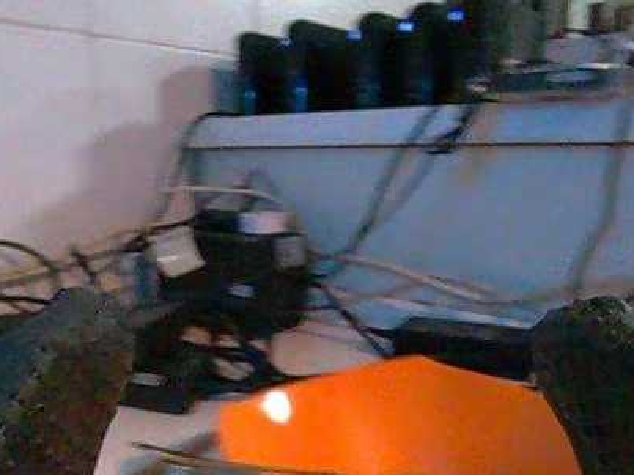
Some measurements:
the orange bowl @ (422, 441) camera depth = 37.0 cm
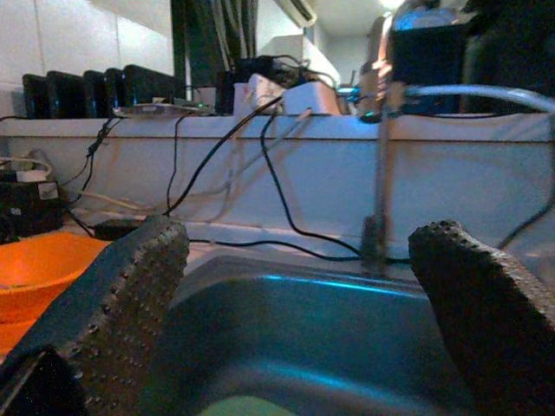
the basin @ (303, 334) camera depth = 51.4 cm
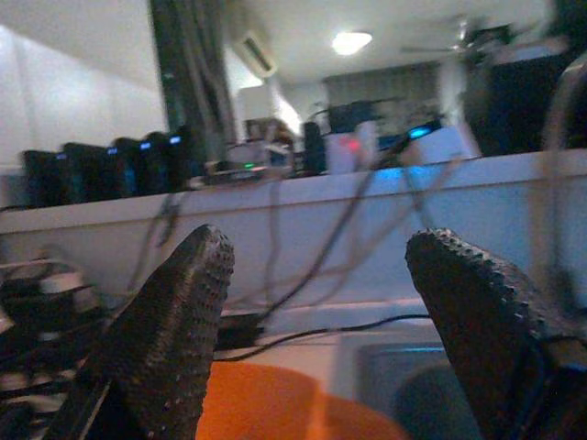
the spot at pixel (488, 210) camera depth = 50.1 cm
